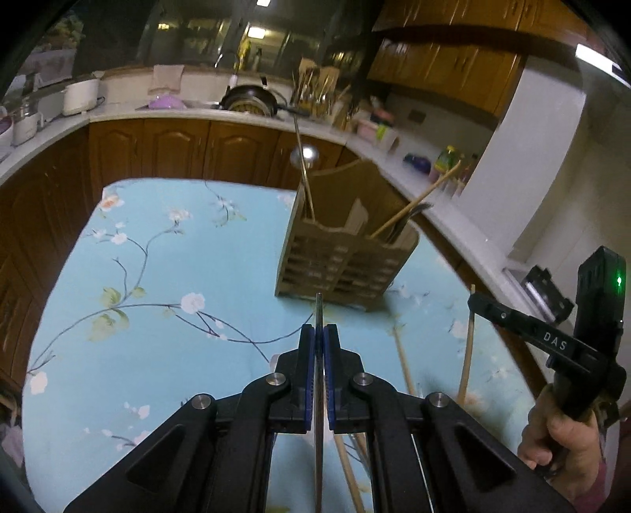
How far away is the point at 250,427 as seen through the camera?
0.06 m

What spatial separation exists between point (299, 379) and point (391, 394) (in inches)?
1.23

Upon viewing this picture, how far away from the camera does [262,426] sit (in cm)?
5.7

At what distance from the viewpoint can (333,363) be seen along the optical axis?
8.7 centimetres

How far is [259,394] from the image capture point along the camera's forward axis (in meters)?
0.07

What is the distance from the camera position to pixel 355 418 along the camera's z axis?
64 mm

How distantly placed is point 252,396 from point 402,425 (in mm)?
45

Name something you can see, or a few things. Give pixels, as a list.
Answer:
- white counter (237, 115)
- pan (251, 99)
- wooden utensil holder (347, 261)
- thin metal utensil handle (320, 312)
- chopstick (418, 201)
- blue floral tablecloth (158, 276)

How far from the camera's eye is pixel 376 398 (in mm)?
66

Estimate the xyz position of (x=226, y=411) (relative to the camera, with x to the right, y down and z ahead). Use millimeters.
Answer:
(-27, 45, 65)

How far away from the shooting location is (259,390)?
0.07 meters

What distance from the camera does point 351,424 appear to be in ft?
0.21

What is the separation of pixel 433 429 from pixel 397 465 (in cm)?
1.8

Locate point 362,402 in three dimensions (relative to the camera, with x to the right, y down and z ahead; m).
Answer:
(0.015, 0.042, 0.069)
